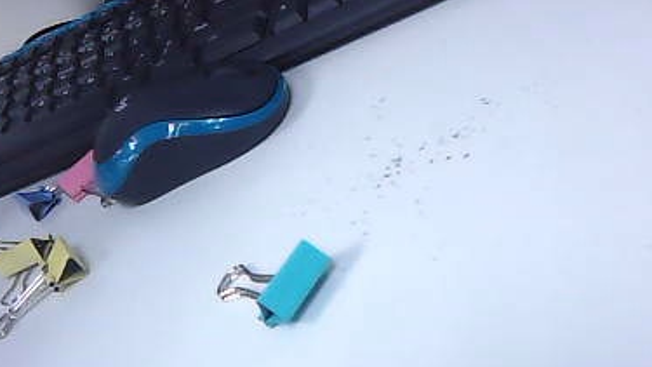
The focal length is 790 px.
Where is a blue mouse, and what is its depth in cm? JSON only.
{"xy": [171, 129], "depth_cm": 33.9}
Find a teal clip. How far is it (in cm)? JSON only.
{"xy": [291, 286], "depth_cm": 24.4}
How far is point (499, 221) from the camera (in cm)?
23.6
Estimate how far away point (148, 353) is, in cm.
27.7
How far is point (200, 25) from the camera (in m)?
0.420
